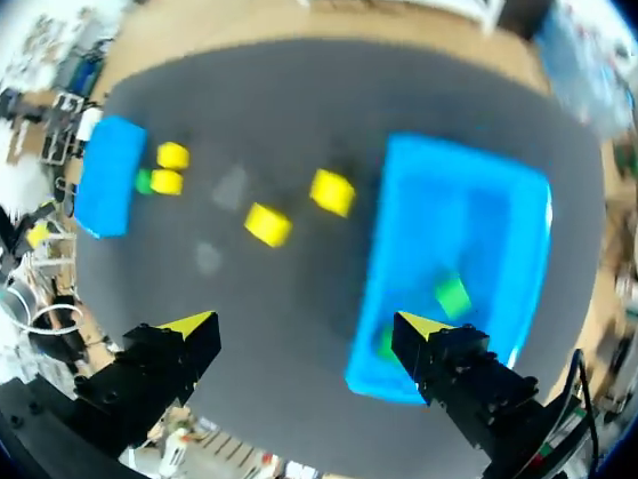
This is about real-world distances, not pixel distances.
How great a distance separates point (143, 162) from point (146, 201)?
0.083 meters

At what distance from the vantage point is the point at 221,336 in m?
0.316

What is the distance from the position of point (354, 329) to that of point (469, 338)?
21.5 cm

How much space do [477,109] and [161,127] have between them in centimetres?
50.8

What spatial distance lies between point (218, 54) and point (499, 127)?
0.453 m

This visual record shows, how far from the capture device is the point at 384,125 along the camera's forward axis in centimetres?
24.9

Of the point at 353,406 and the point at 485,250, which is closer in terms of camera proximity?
the point at 485,250

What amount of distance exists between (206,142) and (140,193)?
7.13 inches

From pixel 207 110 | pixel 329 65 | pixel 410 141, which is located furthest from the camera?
pixel 207 110

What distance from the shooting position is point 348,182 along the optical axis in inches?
10.37

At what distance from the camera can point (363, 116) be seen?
0.254m

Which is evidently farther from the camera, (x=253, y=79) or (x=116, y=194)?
(x=116, y=194)

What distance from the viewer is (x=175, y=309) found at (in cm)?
34.1

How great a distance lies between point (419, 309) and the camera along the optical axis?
0.247 meters

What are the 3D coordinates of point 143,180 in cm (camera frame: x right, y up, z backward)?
(-29.8, 9.8, -32.1)

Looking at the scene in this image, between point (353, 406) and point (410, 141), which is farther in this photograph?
point (353, 406)

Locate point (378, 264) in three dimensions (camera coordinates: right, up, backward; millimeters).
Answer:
(47, -20, -189)

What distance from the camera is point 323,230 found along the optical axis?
273 millimetres

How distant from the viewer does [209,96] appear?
0.312 meters

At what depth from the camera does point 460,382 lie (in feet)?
0.166

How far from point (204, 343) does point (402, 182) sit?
0.764ft

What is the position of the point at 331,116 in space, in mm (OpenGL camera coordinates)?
(16, 148, -264)

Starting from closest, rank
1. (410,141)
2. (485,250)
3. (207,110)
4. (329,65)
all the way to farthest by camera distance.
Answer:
(410,141) → (485,250) → (329,65) → (207,110)
